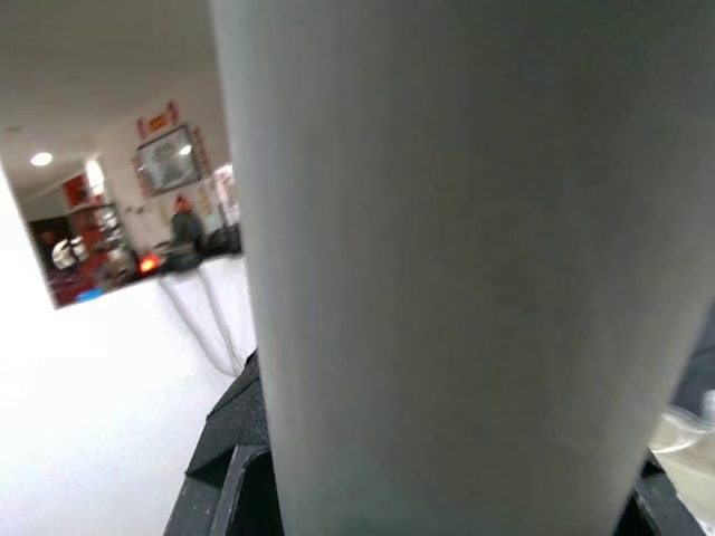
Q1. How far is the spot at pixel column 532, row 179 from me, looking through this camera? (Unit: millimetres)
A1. approximately 46 millimetres

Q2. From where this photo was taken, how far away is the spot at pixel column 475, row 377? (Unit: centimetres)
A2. approximately 5.3 centimetres

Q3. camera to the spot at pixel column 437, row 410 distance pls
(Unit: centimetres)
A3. approximately 5.5 centimetres

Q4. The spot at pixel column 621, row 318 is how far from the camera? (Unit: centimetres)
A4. approximately 5.1 centimetres

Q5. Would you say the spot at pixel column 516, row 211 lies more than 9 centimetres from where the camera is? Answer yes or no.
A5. no

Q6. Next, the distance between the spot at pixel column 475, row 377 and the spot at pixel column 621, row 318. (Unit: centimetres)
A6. approximately 1.8 centimetres

